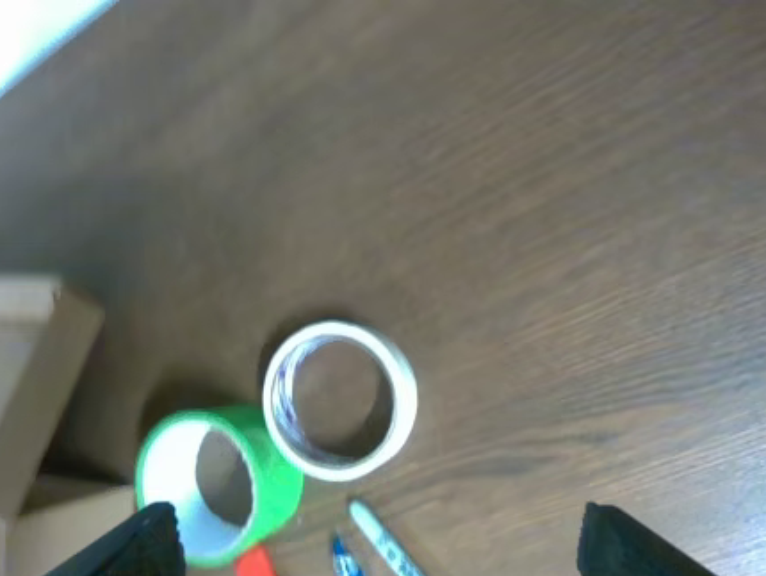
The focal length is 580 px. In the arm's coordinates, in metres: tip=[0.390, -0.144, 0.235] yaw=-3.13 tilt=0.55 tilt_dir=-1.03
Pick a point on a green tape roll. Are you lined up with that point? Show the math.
Green tape roll: at (214, 541)
Spot straight below the gripper: (515, 398)
Gap right in the picture ≈ -0.178 m
Gap up in the picture ≈ -0.092 m
Picture right, in the arm's axes = (cos(yaw), sin(yaw)) = (cos(-3.13), sin(-3.13)) = (-1.000, -0.012)
Picture up, in the arm's axes = (-sin(yaw), cos(yaw)) = (0.012, -1.000)
Move = gap right × picture right + gap up × picture up = -0.178 × (-1.000, -0.012) + (-0.092) × (0.012, -1.000) = (0.177, 0.094) m
Goal = tip + move = (0.390, -0.144) + (0.177, 0.094) = (0.567, -0.050) m
Length of the move = √(0.177² + 0.094²) = 0.200 m
Lined up (within 0.02 m)? 0.200 ≥ 0.02, so no
